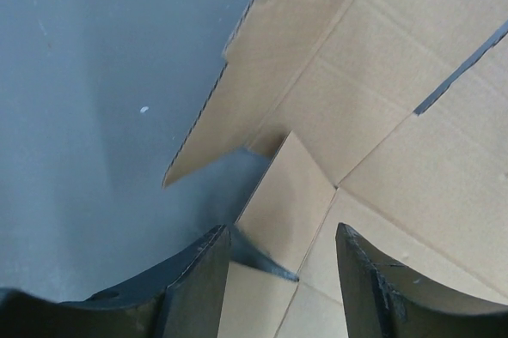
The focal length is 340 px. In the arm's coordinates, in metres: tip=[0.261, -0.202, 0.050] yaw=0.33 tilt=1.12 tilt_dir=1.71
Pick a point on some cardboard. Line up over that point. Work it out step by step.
Cardboard: at (333, 63)
Spot straight below the gripper: (271, 235)
Error right in the image ~ 0.011 m
Error up in the image ~ 0.068 m
Image right, in the arm's axes = (cos(yaw), sin(yaw)) = (cos(0.33), sin(0.33)) = (0.946, 0.324)
Image up, in the arm's axes = (-sin(yaw), cos(yaw)) = (-0.324, 0.946)
Move = error right * image right + error up * image up = 0.011 * (0.946, 0.324) + 0.068 * (-0.324, 0.946) = (-0.012, 0.068) m
Goal = tip + move = (0.261, -0.202) + (-0.012, 0.068) = (0.249, -0.134) m
Distance to move = sqrt((-0.012)**2 + 0.068**2) = 0.069 m
Lined up before the move (within 0.02 m)? 0.069 >= 0.02, so no
